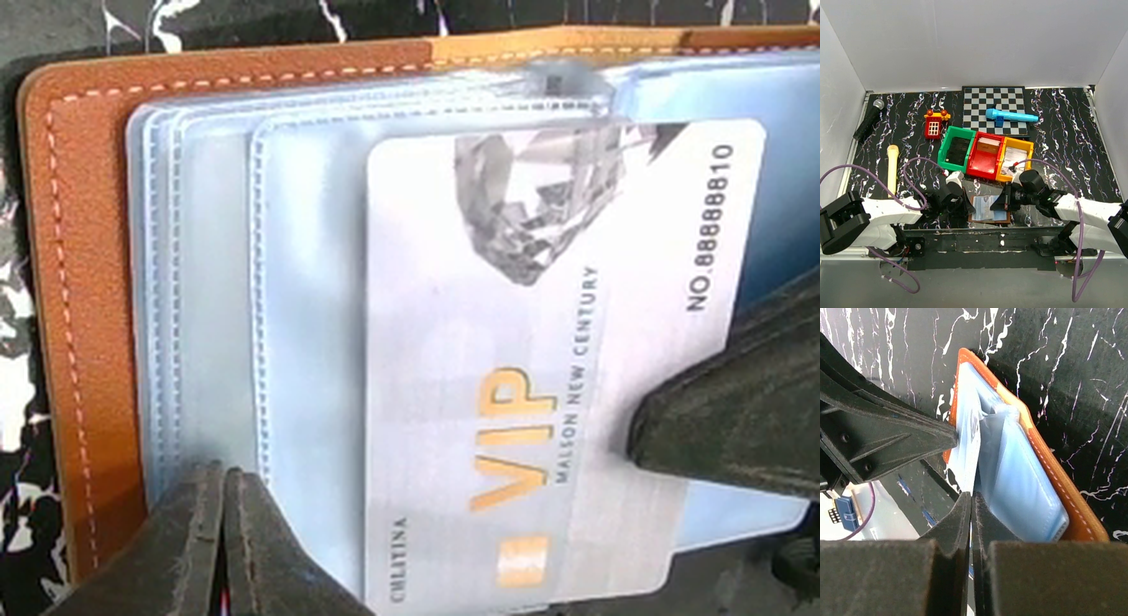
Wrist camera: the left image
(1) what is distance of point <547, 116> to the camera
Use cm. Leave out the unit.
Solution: 14.2
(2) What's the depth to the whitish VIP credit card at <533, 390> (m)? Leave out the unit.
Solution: 0.156
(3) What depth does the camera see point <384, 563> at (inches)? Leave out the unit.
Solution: 6.4
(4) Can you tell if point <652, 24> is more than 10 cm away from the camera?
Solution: Yep
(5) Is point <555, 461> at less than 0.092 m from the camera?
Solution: Nope
